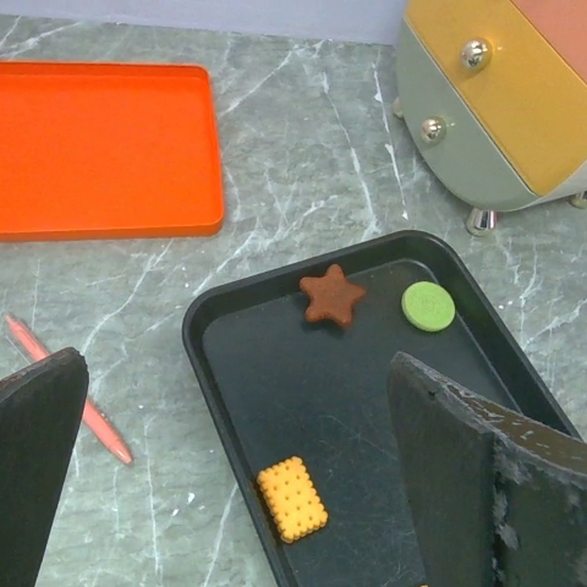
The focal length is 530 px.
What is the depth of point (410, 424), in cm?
12.5
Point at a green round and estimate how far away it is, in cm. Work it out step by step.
Location: (427, 305)
Opposite edges: (404, 294), (452, 318)
Apparent size = √((452 − 404)² + (318 − 294)²) = 54 px
Physical size ≈ 4.3 cm
Depth = focal length × physical size ÷ apparent size = 530 × 4.3 ÷ 54 = 42.2 cm
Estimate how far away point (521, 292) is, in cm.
46.1
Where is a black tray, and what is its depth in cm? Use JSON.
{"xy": [290, 373], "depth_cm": 40.0}
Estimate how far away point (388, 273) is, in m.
0.454
